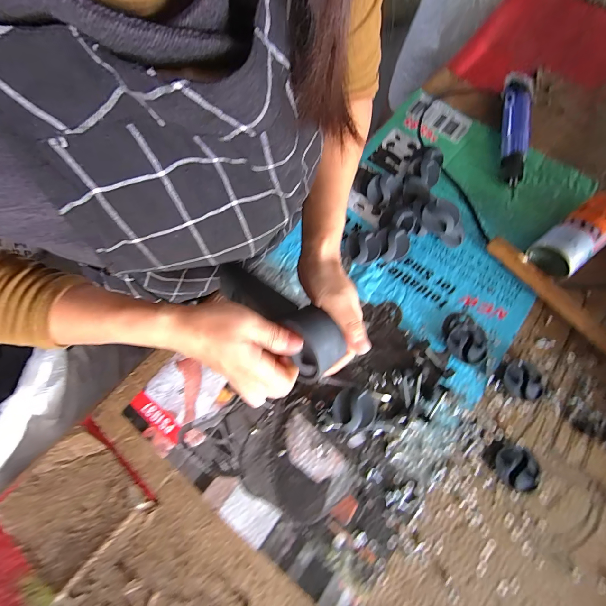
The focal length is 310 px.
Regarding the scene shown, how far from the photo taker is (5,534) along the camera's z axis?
15.66 inches

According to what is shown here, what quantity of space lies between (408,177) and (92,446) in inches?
24.75

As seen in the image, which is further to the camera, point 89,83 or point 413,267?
point 413,267

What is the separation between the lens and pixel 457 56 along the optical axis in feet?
2.267

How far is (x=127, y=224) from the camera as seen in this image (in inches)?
7.73

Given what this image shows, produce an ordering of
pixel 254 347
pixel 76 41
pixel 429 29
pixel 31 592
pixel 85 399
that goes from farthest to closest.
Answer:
1. pixel 429 29
2. pixel 85 399
3. pixel 31 592
4. pixel 254 347
5. pixel 76 41

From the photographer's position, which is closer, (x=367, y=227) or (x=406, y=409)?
(x=406, y=409)

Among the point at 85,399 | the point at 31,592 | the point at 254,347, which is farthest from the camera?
the point at 85,399

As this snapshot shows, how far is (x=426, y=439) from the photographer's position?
1.415ft

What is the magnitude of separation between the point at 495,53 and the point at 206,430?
95.1cm

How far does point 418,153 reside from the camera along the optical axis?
560mm

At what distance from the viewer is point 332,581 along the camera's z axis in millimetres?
383

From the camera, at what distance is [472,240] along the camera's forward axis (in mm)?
524

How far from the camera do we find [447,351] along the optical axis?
0.460 m

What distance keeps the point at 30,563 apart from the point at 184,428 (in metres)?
0.217

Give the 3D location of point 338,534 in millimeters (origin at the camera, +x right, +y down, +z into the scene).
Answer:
(44, 287, 397)

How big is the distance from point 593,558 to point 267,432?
16.97 inches

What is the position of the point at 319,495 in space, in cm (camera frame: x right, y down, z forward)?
(2.1, 24.6, 40.9)

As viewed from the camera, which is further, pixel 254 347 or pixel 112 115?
pixel 254 347

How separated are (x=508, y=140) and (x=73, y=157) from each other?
68.3cm

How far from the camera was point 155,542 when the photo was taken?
0.390 m

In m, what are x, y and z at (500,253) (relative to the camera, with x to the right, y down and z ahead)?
(0.317, -0.080, 0.501)

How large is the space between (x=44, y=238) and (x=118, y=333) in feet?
0.305
